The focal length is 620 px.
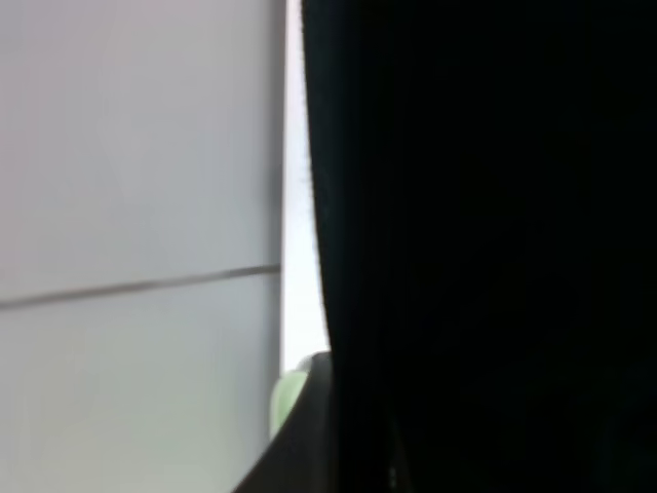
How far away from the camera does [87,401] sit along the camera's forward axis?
32.4 cm

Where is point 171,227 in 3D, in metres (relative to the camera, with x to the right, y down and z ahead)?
(-0.086, -0.008, 0.345)

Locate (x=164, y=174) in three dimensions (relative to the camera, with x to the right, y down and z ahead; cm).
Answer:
(-8.8, -3.7, 33.9)

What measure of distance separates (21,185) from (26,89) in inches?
1.73

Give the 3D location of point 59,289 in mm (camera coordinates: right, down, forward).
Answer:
(-132, 23, 310)

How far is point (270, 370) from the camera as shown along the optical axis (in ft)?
1.31

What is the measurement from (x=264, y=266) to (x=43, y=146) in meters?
0.14

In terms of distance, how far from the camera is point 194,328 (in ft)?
1.18

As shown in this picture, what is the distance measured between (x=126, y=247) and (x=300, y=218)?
9.8cm

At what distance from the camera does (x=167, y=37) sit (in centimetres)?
33.3

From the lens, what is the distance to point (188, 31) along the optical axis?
340 millimetres

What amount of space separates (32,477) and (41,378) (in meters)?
0.05

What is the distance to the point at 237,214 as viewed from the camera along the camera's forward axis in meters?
0.37

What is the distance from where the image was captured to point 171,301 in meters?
0.35

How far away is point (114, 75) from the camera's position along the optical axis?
317 millimetres

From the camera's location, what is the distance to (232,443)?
15.20 inches

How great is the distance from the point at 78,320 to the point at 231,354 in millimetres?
95

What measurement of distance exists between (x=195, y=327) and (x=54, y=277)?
0.08 m
